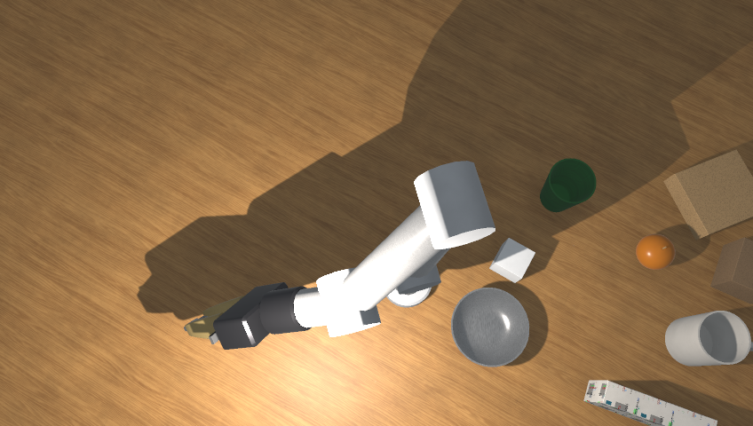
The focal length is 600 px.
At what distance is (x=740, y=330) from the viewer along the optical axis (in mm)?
1014

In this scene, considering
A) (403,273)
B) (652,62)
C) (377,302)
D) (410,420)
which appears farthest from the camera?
(652,62)

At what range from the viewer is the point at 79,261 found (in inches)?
44.32

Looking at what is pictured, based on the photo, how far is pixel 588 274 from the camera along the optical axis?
113.3 centimetres

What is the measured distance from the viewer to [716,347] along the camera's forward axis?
42.66 inches

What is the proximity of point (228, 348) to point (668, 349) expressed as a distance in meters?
0.780

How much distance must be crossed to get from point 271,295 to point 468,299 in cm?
40.4

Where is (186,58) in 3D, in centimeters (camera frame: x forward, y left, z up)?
(124.2, 39.1, 31.8)

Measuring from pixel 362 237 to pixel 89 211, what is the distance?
1.718 feet

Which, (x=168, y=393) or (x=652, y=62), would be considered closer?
(x=168, y=393)

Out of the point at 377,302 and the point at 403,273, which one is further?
the point at 377,302

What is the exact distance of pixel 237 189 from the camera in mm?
1168

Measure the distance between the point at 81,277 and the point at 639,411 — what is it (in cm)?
100.4

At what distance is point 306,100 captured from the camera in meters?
1.220

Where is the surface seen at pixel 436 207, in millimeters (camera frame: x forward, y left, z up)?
(621, -62, 6)

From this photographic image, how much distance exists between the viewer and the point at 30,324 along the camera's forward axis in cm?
109.4

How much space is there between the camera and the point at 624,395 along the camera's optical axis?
3.242 ft

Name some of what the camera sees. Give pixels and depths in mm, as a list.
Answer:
- block (512, 260): 1082 mm
- mug (714, 336): 1091 mm
